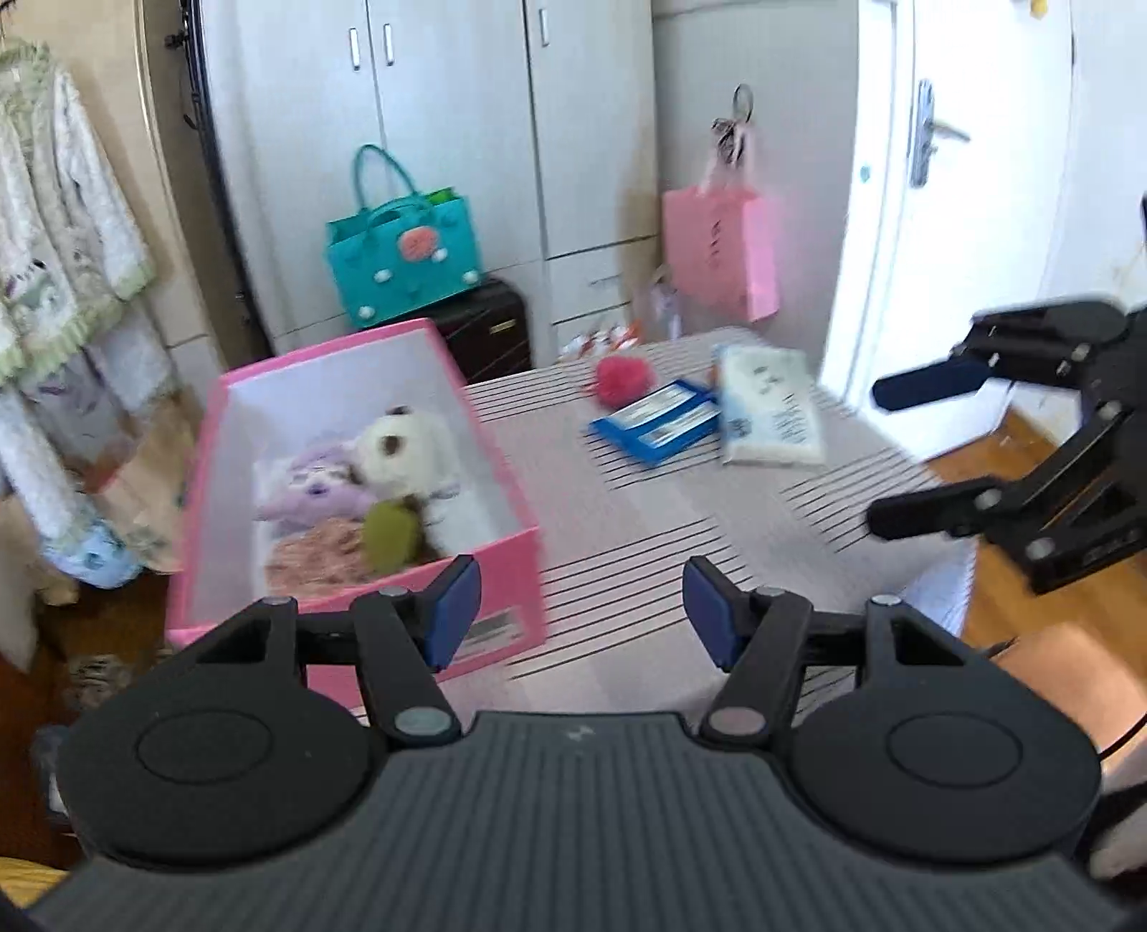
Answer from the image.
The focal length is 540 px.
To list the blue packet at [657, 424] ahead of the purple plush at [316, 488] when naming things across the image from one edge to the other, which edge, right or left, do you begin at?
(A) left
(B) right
B

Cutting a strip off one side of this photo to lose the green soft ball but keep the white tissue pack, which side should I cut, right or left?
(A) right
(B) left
B

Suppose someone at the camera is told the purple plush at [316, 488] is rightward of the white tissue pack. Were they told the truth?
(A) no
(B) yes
A

